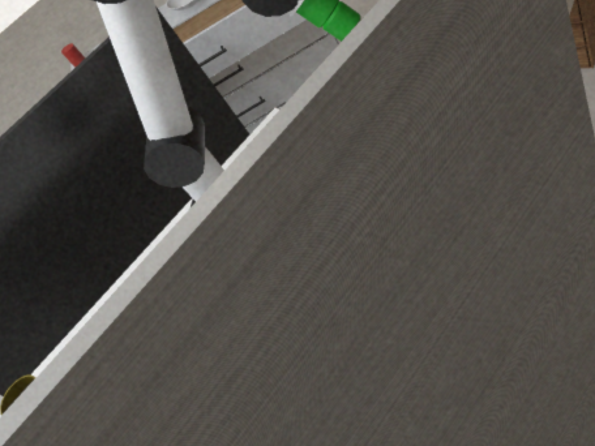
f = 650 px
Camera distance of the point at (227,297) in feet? 1.6 feet
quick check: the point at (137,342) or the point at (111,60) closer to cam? the point at (137,342)
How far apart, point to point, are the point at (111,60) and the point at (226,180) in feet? 3.6 feet
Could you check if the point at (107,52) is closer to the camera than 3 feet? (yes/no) no
